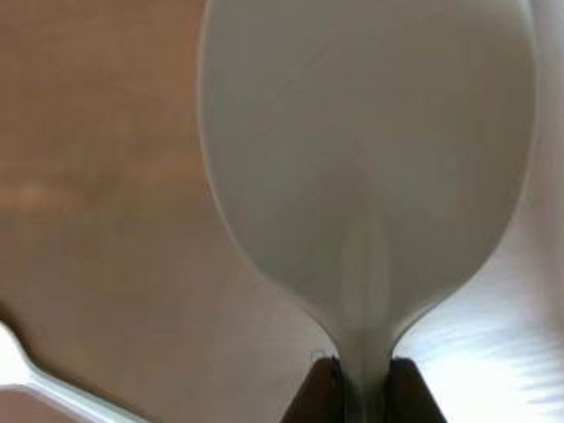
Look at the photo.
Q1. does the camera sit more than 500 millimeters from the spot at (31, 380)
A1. No

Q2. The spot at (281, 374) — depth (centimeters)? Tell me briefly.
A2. Relative to the camera, the spot at (281, 374) sits at a depth of 25.9 centimeters.

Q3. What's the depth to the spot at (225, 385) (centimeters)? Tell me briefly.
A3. From where the picture was taken, the spot at (225, 385) is about 26.5 centimeters away.

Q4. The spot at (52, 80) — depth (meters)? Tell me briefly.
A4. From the lens, the spot at (52, 80) is about 0.248 meters away.

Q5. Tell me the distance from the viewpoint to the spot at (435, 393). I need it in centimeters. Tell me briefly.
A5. The spot at (435, 393) has a depth from the camera of 24.7 centimeters.

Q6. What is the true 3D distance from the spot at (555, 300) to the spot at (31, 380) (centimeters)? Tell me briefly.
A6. Straight-line distance, the spot at (555, 300) to the spot at (31, 380): 25.8 centimeters.

